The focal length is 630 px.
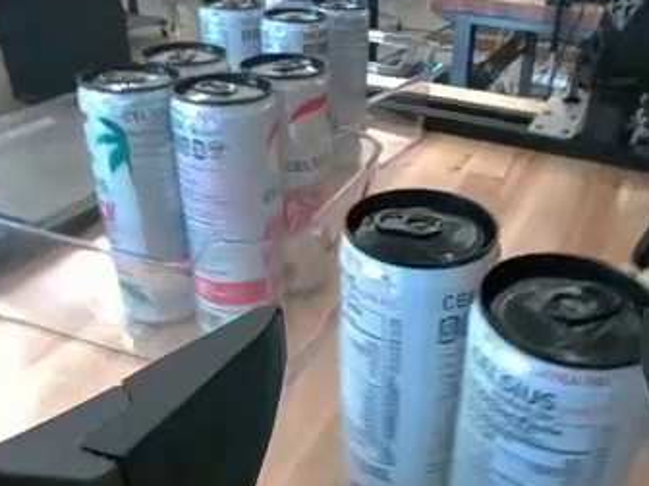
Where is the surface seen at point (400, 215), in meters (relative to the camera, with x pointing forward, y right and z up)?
(0.226, 0.028, 0.010)

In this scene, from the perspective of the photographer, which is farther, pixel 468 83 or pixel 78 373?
pixel 468 83

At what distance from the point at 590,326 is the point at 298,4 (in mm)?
478

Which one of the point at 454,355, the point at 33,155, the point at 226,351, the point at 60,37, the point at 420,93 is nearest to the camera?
the point at 226,351

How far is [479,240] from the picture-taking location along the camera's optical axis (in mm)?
212

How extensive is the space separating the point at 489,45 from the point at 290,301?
166.9 cm

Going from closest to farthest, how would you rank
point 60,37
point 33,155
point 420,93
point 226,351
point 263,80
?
point 226,351, point 263,80, point 33,155, point 420,93, point 60,37

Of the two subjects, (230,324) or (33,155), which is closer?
(230,324)

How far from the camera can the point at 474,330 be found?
0.590 ft

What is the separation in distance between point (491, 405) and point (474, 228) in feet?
0.217

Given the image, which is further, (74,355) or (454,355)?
(74,355)

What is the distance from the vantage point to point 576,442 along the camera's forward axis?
0.168 meters

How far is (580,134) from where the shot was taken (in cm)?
66.8

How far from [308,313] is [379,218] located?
0.735ft

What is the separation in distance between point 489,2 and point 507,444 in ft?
5.446

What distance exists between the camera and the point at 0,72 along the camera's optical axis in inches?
151.78

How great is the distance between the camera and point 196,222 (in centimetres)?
37.6

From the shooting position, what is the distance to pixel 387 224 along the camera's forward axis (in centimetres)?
22.1

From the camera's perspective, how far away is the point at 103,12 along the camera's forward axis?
3.529 metres

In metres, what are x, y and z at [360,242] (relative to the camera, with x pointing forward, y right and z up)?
(0.212, 0.013, 0.000)

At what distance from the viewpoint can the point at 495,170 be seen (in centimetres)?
63.9

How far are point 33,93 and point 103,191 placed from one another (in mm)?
3443

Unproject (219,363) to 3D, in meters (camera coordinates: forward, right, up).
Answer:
(0.083, -0.013, -0.015)
